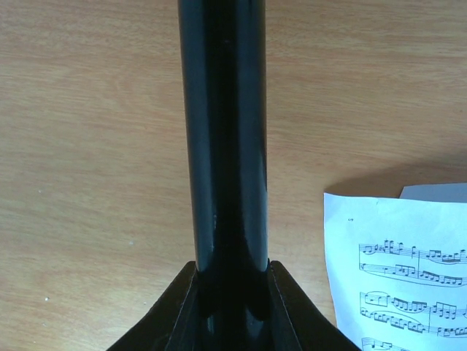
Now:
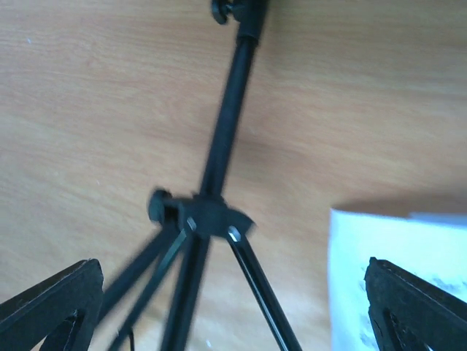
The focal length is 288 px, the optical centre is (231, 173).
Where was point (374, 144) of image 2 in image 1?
[364, 116]
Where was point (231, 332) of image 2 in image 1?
hidden
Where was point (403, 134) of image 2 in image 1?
[392, 102]
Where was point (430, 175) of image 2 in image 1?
[420, 144]
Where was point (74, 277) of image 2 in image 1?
on the gripper
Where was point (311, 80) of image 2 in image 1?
[289, 46]
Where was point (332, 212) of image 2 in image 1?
[325, 195]
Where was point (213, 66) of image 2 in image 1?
[166, 32]
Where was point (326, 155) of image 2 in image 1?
[313, 132]
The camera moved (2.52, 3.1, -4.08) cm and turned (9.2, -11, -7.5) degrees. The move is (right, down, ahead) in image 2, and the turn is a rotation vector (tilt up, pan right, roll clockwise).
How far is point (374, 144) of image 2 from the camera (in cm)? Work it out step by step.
Same point in image 1: (364, 116)
Lens distortion: small
Without the rotation = (364, 116) rotated by (-9.2, 11, 7.5) degrees = (440, 182)
Disparity in x = 440 − 374 = 66 px
Pixels from centre = 440 − 231 = 209 px
Depth = (focal length × move right − pixels from centre × move ahead) / disparity = (288 × 2.52 − 209 × (-4.08)) / 66 = (725.76 − (-852.72)) / 66 = 1578.48 / 66 = 23.9 cm
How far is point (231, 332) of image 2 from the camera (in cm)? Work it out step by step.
Same point in image 1: hidden, so can't triangulate
Depth by eye ≈ 27.7 cm
